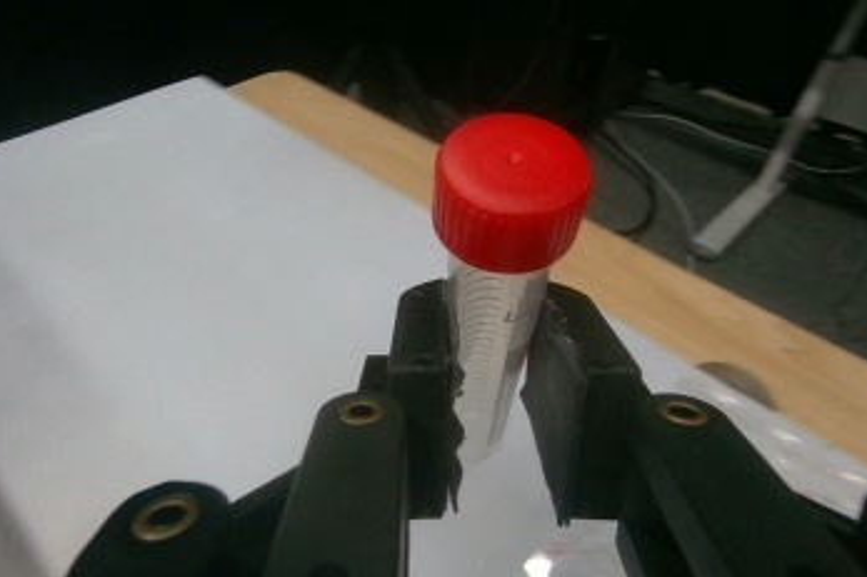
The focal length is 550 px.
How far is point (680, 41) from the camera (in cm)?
192.3
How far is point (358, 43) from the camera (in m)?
1.50
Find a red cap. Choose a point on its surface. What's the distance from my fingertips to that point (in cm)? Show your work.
Where the fingertips would meet: pixel (479, 330), depth ≈ 11.2 cm
Red cap: pixel (513, 186), depth ≈ 5.6 cm
Ahead = object depth − fingertip depth = 5.6 − 11.2 = -5.6 cm
Right of the fingertips ≈ -0.1 cm
Down from the fingertips ≈ -1.8 cm
Straight-line distance = √(ahead² + right² + down²) = √((-5.6)² + (-0.1)² + (-1.8)²) = 5.9 cm
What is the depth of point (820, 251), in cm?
138.3
